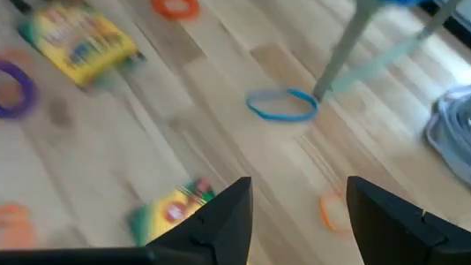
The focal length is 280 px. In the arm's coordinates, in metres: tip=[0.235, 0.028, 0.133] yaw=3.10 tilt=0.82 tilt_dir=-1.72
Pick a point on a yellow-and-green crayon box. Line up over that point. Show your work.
Yellow-and-green crayon box: pixel (153, 220)
Going straight down, the gripper lands at: (267, 235)
Gap right in the picture ≈ -0.095 m
Gap up in the picture ≈ 0.007 m
Picture right, in the arm's axes = (cos(yaw), sin(yaw)) = (cos(3.10), sin(3.10)) = (-0.999, 0.042)
Picture up, in the arm's axes = (-sin(yaw), cos(yaw)) = (-0.042, -0.999)
Move = gap right × picture right + gap up × picture up = -0.095 × (-0.999, 0.042) + 0.007 × (-0.042, -0.999) = (0.095, -0.011) m
Goal = tip + move = (0.235, 0.028) + (0.095, -0.011) = (0.330, 0.017) m
Length of the move = √(0.095² + (-0.011)²) = 0.096 m
Lined up before the move (within 0.02 m)? 0.096 ≥ 0.02, so no
